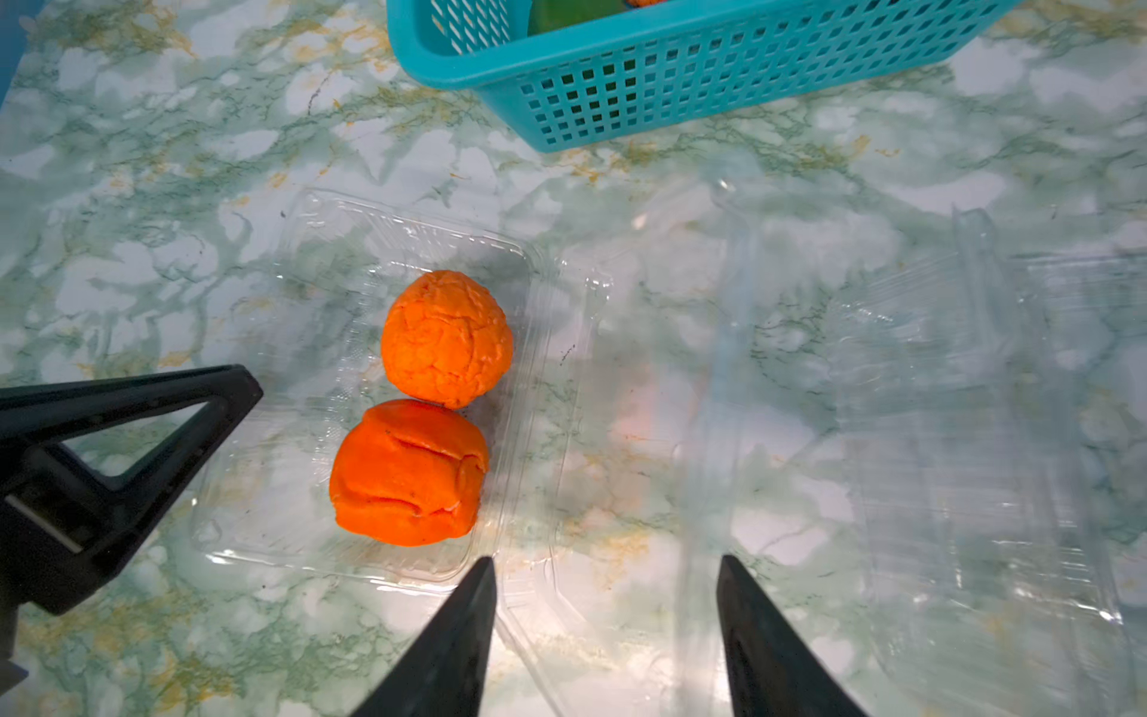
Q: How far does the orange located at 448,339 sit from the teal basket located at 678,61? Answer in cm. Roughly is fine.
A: approximately 18 cm
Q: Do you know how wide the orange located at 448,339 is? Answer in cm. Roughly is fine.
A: approximately 7 cm
